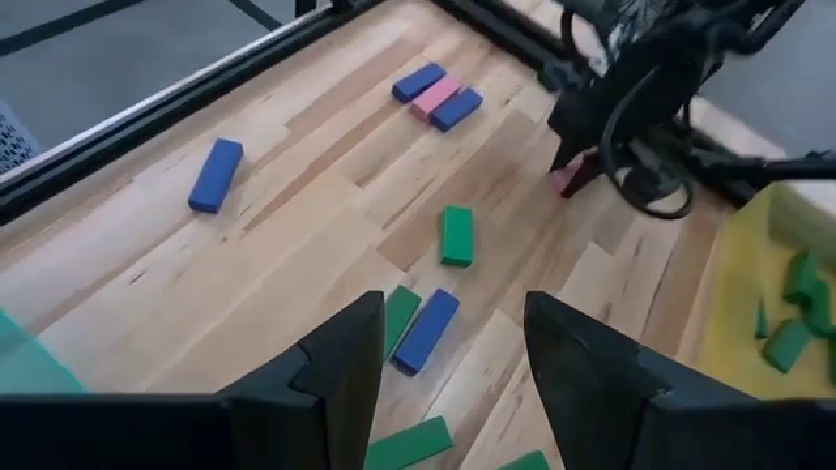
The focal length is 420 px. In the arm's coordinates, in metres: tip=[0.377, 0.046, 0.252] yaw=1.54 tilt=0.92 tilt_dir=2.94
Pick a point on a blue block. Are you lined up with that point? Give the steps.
Blue block: at (222, 162)
Where the gripper would land if lowered straight down: (359, 435)
Gap right in the picture ≈ -0.149 m
Gap up in the picture ≈ 0.227 m
Picture right, in the arm's axes = (cos(yaw), sin(yaw)) = (cos(1.54), sin(1.54)) = (0.031, 1.000)
Picture up, in the arm's axes = (-sin(yaw), cos(yaw)) = (-1.000, 0.031)
Move = gap right × picture right + gap up × picture up = -0.149 × (0.031, 1.000) + 0.227 × (-1.000, 0.031) = (-0.232, -0.142) m
Goal = tip + move = (0.377, 0.046) + (-0.232, -0.142) = (0.145, -0.096) m
Length of the move = √((-0.232)² + (-0.142)²) = 0.272 m
Lined up (within 0.02 m)? 0.272 ≥ 0.02, so no
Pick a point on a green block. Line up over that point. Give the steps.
Green block: at (457, 216)
Where the gripper would land if lowered straight down: (359, 435)
Gap right in the picture ≈ 0.081 m
Gap up in the picture ≈ 0.204 m
Picture right, in the arm's axes = (cos(yaw), sin(yaw)) = (cos(1.54), sin(1.54)) = (0.031, 1.000)
Picture up, in the arm's axes = (-sin(yaw), cos(yaw)) = (-1.000, 0.031)
Move = gap right × picture right + gap up × picture up = 0.081 × (0.031, 1.000) + 0.204 × (-1.000, 0.031) = (-0.201, 0.087) m
Goal = tip + move = (0.377, 0.046) + (-0.201, 0.087) = (0.176, 0.133) m
Length of the move = √((-0.201)² + 0.087²) = 0.219 m
Lined up already (within 0.02 m)? 0.219 ≥ 0.02, so no
